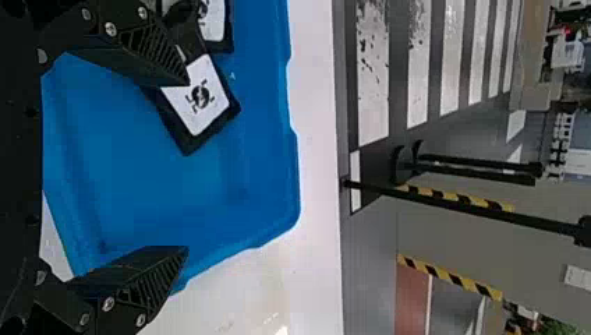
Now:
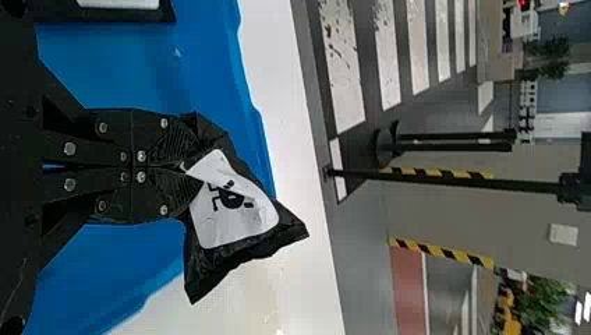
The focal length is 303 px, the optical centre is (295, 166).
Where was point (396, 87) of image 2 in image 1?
[424, 106]
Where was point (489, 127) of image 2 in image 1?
[516, 157]
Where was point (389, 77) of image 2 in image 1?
[418, 96]
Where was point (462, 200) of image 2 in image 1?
[476, 228]
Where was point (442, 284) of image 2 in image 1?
[447, 308]
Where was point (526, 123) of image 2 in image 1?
[557, 157]
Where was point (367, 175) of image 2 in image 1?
[383, 190]
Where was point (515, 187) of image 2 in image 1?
[531, 223]
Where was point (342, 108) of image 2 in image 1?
[366, 121]
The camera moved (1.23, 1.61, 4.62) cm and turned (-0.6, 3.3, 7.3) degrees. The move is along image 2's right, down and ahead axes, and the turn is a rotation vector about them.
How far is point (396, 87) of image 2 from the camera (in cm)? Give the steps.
Match in image 1: (424, 106)
Lens distortion: small
Without the rotation = (424, 106) rotated by (0.6, -3.3, -7.3) degrees = (396, 90)
Disparity in y = 90 - 87 = 3 px, too small to triangulate
Depth ≈ 267.0 cm
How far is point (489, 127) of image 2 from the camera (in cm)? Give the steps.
Match in image 1: (516, 157)
Lens distortion: small
Without the rotation = (516, 157) rotated by (0.6, -3.3, -7.3) degrees = (488, 128)
Disparity in x = 488 - 489 = -1 px, too small to triangulate
Depth ≈ 693.5 cm
